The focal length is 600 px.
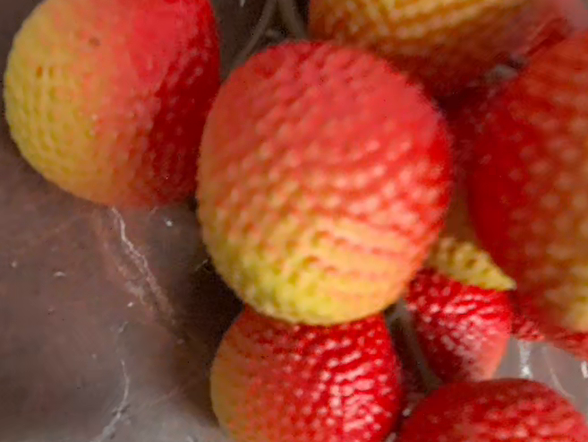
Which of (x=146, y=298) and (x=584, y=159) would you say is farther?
(x=146, y=298)

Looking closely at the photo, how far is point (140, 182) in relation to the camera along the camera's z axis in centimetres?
10.2

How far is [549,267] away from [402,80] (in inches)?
1.15

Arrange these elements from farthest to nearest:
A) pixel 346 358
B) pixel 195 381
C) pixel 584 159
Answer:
pixel 195 381
pixel 346 358
pixel 584 159

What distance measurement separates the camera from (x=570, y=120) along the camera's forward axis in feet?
0.26

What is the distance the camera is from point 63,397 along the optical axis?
0.11 meters

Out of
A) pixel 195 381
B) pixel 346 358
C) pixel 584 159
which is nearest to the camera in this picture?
pixel 584 159

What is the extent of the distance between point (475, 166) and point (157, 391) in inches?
3.01

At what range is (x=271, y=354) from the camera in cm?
11.0

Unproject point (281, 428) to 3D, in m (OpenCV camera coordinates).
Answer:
(-0.003, 0.036, 0.110)

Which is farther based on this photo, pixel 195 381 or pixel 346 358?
pixel 195 381

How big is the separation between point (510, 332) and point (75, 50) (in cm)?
10.6

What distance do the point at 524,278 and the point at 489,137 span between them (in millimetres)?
18

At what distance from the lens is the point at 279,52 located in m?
0.09

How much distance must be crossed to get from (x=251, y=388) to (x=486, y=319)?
0.05m

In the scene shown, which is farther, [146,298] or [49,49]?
[146,298]

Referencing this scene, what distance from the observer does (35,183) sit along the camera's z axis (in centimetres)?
11.3

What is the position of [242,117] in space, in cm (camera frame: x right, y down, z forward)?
(-0.7, -1.2, 8.1)

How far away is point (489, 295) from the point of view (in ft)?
0.44

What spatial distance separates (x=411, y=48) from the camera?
0.334 feet

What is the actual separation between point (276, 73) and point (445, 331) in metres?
0.07

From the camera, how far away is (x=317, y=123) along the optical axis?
8.0 centimetres

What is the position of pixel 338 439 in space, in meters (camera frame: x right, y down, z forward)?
(0.007, 0.037, 0.110)
